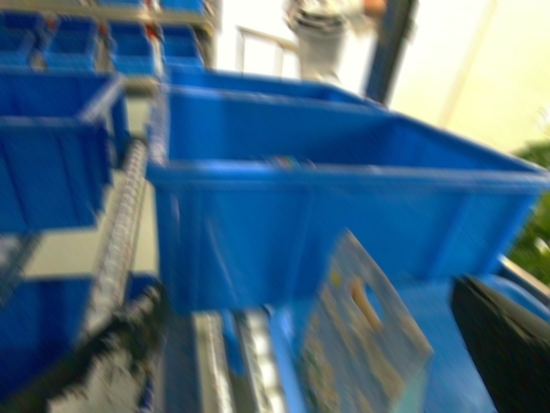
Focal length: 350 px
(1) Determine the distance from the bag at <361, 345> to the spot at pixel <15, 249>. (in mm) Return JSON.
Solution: {"value_mm": 494}
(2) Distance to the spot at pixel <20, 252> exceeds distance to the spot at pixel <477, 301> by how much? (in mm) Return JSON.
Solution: {"value_mm": 391}
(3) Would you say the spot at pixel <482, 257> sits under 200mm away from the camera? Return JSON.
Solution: {"value": false}
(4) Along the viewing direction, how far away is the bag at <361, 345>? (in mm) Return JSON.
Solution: {"value_mm": 237}
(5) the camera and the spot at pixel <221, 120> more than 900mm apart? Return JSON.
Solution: {"value": false}
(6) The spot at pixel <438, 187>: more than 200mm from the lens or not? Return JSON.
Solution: {"value": true}
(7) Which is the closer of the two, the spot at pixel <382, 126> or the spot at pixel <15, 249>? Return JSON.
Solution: {"value": "spot at pixel <15, 249>"}
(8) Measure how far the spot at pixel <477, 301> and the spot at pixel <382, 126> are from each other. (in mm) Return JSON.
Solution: {"value_mm": 672}
